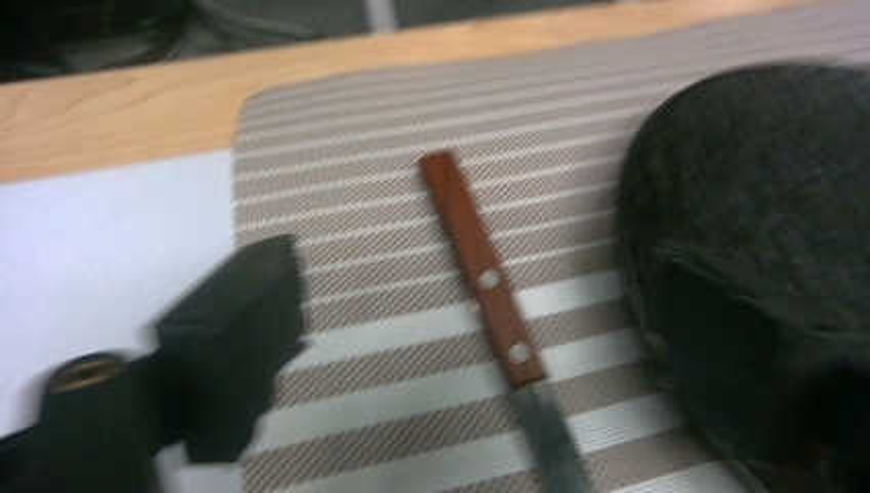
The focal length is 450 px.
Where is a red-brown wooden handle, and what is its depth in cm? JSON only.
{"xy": [516, 352], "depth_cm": 14.1}
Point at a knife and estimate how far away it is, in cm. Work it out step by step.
Pixel: (561, 467)
Endpoints: (488, 332), (520, 319)
Span in the image = √((520 - 488)² + (332 - 319)²) = 35 px
Actual span ≈ 1.1 cm
Distance = focal length × actual span / span in the image = 450 × 1.1 / 35 = 14.1 cm
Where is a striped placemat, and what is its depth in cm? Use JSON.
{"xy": [390, 420], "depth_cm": 14.0}
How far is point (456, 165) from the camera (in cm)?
18.2
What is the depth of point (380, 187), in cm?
18.8
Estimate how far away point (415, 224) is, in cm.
17.8
